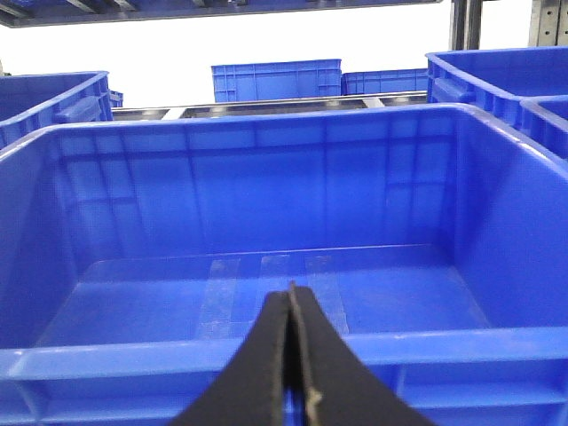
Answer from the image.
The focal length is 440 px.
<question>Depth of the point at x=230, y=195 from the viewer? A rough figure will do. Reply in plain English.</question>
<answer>The depth of the point at x=230, y=195 is 47 cm.</answer>
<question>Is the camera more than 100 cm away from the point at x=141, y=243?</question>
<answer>no</answer>
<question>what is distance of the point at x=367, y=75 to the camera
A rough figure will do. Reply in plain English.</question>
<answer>The camera is separated from the point at x=367, y=75 by 185 cm.</answer>
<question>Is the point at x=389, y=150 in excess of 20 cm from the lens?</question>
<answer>yes</answer>
